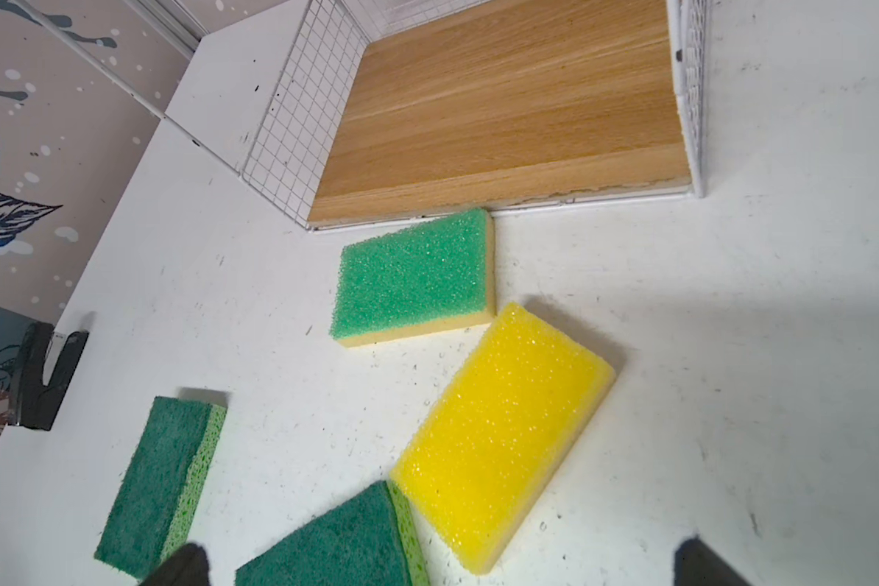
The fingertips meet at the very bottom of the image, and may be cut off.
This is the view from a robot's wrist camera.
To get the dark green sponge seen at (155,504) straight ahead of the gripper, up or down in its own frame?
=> down
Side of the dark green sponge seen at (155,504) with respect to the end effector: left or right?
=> left
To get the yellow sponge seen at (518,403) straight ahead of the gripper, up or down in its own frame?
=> down
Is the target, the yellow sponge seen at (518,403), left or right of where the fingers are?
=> right
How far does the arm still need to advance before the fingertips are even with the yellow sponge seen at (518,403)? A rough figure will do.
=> 140 mm
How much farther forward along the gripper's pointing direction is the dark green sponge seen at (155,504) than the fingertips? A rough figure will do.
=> 194 mm
